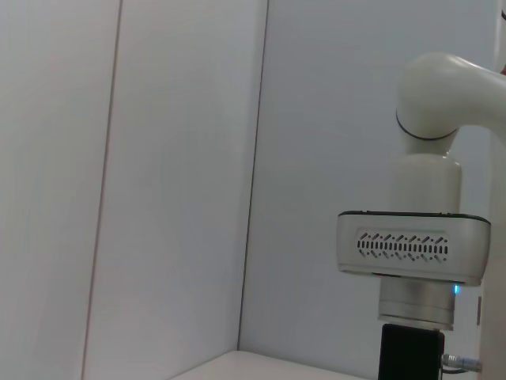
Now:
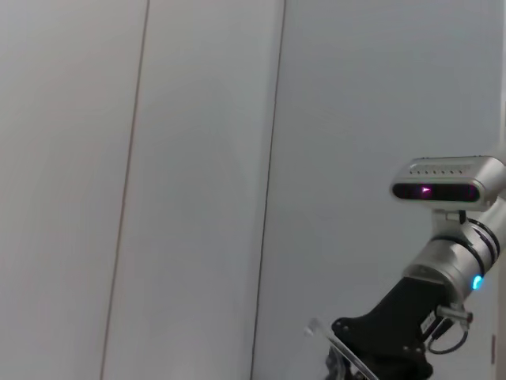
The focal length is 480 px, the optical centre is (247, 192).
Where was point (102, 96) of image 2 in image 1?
[79, 51]
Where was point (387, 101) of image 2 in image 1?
[378, 61]
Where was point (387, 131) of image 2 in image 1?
[377, 93]
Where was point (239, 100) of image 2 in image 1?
[225, 59]
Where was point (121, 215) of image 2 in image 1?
[103, 178]
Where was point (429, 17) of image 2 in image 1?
out of view
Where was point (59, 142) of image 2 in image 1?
[34, 99]
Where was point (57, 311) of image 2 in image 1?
[37, 276]
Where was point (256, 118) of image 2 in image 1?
[243, 79]
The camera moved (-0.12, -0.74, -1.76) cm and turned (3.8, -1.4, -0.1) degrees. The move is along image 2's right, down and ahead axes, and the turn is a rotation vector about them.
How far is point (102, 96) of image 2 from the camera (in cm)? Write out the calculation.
Match in image 1: (79, 51)
Lens distortion: small
With the camera's turn undone = (79, 51) rotated by (-3.8, 1.4, 0.1) degrees = (95, 86)
Parallax in y = 86 - 96 = -10 px
Pixels from centre = 86 - 192 = -106 px
Depth = (focal length * move down - pixels from centre * move ahead) / parallax = (480 * (-0.74) - (-106) * (-1.76)) / (-10) = (-355.2 - 186.56) / (-10) = -541.76 / (-10) = 54.2 cm
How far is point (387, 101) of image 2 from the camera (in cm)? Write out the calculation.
Match in image 1: (378, 61)
Lens distortion: small
With the camera's turn undone = (378, 61) rotated by (-3.8, 1.4, 0.1) degrees = (389, 94)
Parallax in y = 94 - 101 = -7 px, too small to triangulate
Depth by eye: about 85.0 cm
